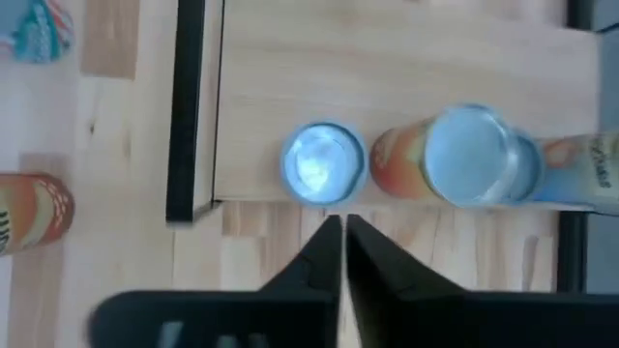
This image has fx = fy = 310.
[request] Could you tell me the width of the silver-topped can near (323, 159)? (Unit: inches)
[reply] 2.4 in
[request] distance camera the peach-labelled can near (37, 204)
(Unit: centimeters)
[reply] 23.0 cm
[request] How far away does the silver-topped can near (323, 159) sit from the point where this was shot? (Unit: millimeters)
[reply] 218 mm
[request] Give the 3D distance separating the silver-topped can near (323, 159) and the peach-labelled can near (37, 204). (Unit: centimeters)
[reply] 21.5 cm
